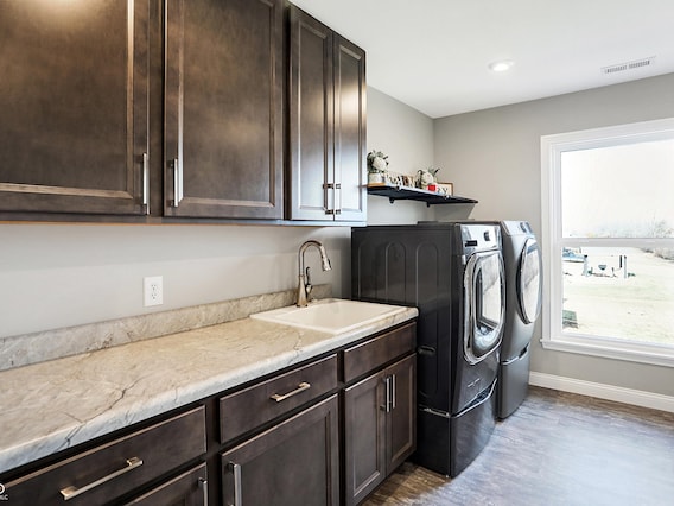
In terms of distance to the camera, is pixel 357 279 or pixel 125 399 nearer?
pixel 125 399

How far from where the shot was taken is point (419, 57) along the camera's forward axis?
101 inches

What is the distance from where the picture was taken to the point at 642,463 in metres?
2.25

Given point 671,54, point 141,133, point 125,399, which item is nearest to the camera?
point 125,399

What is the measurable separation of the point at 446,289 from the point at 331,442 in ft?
3.28

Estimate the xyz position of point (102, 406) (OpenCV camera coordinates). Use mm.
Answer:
(-573, 377, 1012)

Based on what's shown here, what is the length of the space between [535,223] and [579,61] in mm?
1301

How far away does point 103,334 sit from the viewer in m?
1.54

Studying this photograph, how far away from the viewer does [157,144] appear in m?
1.36

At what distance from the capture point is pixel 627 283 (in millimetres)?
3116

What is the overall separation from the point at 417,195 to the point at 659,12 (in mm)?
1747

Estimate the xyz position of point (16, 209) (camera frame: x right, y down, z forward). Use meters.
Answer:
(-0.83, -0.11, 1.08)

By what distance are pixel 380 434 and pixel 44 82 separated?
188cm

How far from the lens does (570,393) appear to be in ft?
10.7

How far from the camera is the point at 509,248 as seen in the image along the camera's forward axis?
2707 millimetres

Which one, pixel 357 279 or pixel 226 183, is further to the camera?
pixel 357 279

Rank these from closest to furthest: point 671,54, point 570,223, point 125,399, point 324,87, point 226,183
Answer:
point 125,399, point 226,183, point 324,87, point 671,54, point 570,223

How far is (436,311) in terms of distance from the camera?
87.8 inches

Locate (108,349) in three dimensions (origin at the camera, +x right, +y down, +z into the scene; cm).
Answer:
(-84, 36, 152)

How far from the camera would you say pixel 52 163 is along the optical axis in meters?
1.13

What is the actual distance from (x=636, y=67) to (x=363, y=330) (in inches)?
105

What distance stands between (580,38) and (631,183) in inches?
54.0

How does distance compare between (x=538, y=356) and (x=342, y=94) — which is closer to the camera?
(x=342, y=94)
